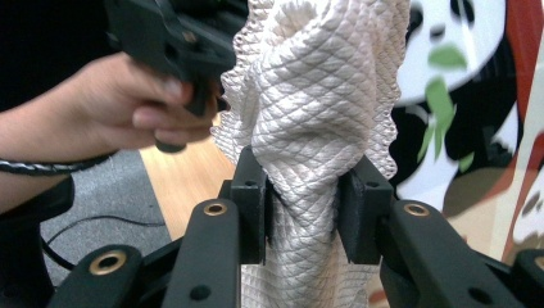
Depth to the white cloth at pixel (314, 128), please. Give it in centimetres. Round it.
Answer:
7 cm.
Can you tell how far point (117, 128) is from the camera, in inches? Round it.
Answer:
8 in.
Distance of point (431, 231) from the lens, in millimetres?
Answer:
61 mm.
